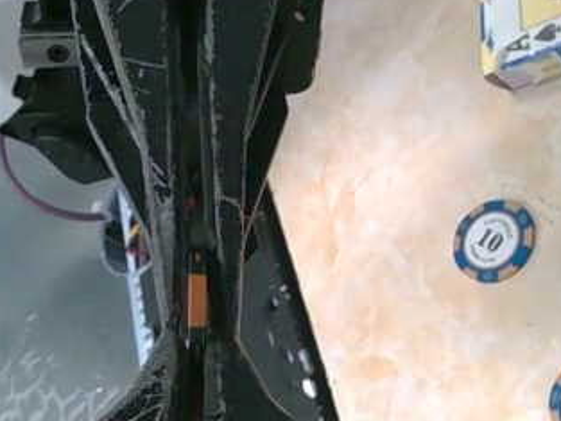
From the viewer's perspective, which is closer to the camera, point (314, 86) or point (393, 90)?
point (393, 90)

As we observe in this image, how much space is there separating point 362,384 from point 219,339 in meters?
0.265

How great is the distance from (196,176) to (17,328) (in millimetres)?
551

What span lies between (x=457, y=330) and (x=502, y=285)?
2.9 cm

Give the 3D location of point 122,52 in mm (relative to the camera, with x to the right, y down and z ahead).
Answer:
(-30, -30, 147)

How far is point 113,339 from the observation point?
0.541 m

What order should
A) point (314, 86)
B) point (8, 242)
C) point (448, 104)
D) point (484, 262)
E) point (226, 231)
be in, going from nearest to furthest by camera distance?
1. point (226, 231)
2. point (484, 262)
3. point (448, 104)
4. point (314, 86)
5. point (8, 242)

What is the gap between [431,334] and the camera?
372mm

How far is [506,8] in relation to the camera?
38.1 centimetres

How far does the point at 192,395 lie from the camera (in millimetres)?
108

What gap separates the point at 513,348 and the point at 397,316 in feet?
0.214

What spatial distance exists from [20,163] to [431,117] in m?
0.475

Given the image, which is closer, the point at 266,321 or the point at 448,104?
the point at 448,104

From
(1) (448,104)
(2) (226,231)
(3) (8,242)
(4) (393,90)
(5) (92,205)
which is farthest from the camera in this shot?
(3) (8,242)

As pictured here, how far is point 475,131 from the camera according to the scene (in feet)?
1.300

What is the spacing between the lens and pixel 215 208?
14.8cm

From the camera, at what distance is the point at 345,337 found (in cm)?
40.6

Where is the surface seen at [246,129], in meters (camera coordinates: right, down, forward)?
(-0.007, -0.016, 0.152)

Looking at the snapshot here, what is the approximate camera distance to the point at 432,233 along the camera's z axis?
0.391 meters

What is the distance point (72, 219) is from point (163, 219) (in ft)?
1.702

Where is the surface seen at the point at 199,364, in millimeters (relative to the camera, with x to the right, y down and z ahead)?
(-13, 25, 122)

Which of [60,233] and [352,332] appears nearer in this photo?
[352,332]

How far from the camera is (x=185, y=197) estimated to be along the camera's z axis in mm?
150
